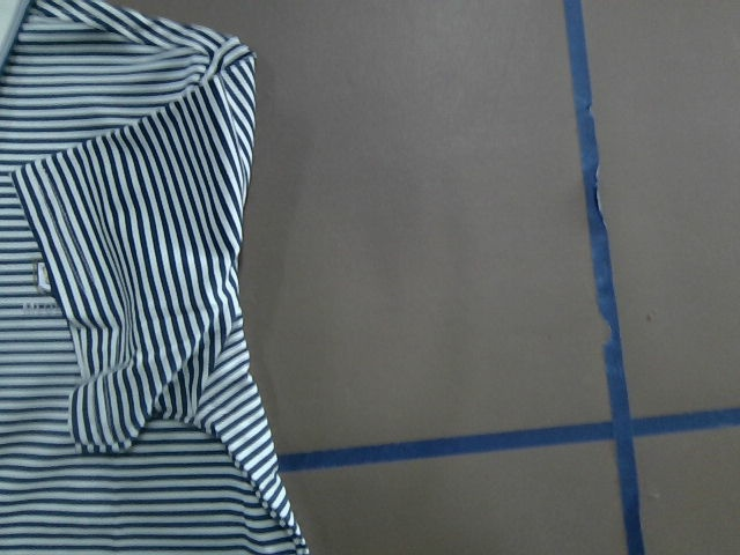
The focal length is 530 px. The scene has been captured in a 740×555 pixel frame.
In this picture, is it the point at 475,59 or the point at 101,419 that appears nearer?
the point at 101,419

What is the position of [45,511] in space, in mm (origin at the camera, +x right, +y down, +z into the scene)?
(-172, 125, 282)

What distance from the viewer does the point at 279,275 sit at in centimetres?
29.4

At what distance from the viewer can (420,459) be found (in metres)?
0.287

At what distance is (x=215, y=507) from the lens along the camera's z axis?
0.913ft

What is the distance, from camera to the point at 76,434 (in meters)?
0.279

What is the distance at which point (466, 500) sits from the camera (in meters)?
0.286

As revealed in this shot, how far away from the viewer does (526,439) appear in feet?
0.943

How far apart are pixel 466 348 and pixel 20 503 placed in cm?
25.2

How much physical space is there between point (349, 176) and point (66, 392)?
0.629 feet

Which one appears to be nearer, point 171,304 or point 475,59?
point 171,304

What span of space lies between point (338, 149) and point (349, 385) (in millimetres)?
130

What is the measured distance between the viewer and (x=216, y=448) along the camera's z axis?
279 millimetres

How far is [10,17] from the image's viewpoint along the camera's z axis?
11.59 inches

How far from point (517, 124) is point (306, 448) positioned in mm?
212

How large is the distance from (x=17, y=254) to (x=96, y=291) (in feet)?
0.163

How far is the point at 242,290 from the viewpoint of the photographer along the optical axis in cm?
29.5

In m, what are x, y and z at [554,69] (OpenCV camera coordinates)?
(0.102, -0.115, 0.298)

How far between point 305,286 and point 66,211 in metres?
0.137

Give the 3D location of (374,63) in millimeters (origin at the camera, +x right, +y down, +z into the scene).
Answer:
(1, -119, 299)

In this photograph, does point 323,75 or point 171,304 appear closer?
point 171,304
